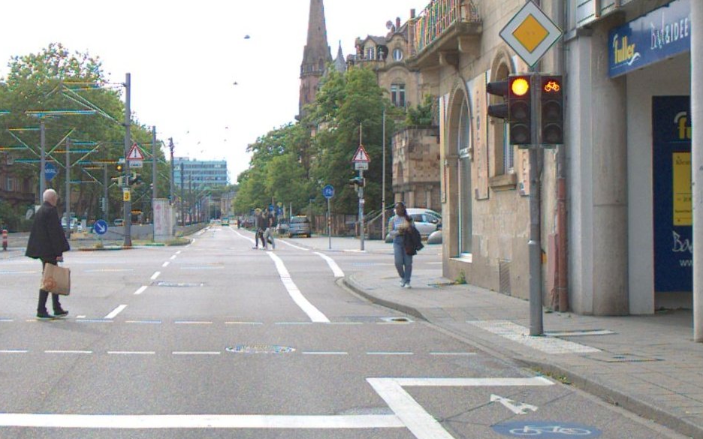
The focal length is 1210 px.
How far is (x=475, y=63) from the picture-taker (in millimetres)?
23541

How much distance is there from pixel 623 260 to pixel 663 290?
1075 mm

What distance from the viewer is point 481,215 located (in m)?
23.1

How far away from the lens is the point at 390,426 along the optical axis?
28.4ft

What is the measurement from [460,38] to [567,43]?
5.11 m

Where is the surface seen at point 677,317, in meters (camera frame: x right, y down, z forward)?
(4.40, 1.26, 16.86)

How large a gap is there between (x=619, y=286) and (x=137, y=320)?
678 cm

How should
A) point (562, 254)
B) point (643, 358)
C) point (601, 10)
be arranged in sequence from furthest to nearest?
point (562, 254) → point (601, 10) → point (643, 358)

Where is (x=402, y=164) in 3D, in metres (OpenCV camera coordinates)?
(3.31, -3.40, 79.19)

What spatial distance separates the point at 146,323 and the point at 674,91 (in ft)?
26.5

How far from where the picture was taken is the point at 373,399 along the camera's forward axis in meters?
9.77

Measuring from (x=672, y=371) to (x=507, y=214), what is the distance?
33.8 feet

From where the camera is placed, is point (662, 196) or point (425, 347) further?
point (662, 196)

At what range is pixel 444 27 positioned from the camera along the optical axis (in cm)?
2410

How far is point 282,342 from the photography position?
46.2 ft

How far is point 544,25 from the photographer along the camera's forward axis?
15199 mm

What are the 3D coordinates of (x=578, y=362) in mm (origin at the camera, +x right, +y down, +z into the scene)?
(2126, 1276, 11630)

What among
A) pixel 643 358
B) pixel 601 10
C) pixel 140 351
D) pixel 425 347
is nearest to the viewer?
pixel 643 358

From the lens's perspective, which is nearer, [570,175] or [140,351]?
[140,351]

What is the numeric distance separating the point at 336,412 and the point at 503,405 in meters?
1.34

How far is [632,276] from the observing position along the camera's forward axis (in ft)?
57.4

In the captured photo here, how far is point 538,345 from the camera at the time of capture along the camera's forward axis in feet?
45.7

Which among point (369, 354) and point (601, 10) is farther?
point (601, 10)
